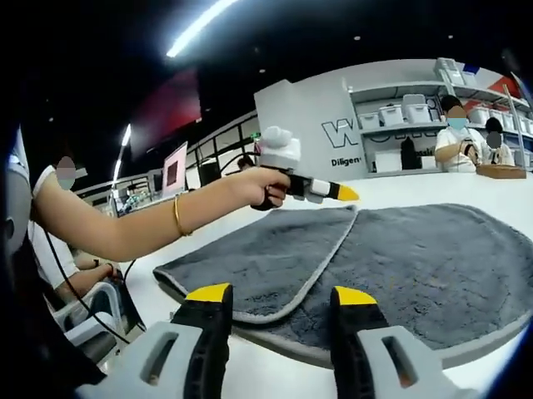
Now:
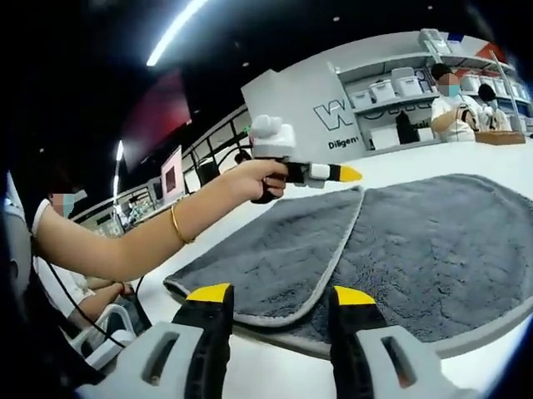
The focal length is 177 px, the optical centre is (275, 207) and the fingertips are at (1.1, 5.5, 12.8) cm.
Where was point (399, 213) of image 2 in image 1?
[388, 235]
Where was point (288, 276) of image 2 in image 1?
[273, 280]
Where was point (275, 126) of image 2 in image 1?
[284, 139]
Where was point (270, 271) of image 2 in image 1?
[257, 273]
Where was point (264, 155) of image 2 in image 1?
[271, 165]
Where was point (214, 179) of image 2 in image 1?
[218, 180]
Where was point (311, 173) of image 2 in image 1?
[312, 188]
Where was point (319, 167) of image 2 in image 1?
[320, 183]
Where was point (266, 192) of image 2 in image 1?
[267, 200]
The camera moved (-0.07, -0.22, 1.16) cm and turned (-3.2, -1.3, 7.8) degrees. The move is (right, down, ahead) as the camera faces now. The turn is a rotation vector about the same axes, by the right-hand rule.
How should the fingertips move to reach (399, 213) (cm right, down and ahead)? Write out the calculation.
In image 1: (388, 235)
Lens distortion: too large to triangulate
Estimated depth ~ 19.1 cm
Right of the camera ~ 16.3 cm
Down from the camera ~ 0.7 cm
From the fingertips = (right, down, depth) - fingertips = (16.3, 0.7, 19.1) - (1.1, 5.5, 12.8) = (15.2, -4.8, 6.3) cm
Would the fingertips close on that exact spot? no
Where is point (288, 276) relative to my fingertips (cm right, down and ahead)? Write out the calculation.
In image 1: (273, 280)
Lens distortion: small
With the camera's turn undone = (273, 280) rotated by (3.2, 1.3, -7.8) degrees = (286, 268)
Parallax in y = 268 - 276 = -8 px, too small to triangulate
Estimated depth ~ 15.1 cm
Right of the camera ~ 1.2 cm
Down from the camera ~ 6.2 cm
From the fingertips = (right, down, depth) - fingertips = (1.2, 6.2, 15.1) - (1.1, 5.5, 12.8) = (0.1, 0.7, 2.3) cm
Would the fingertips close on that exact spot? no
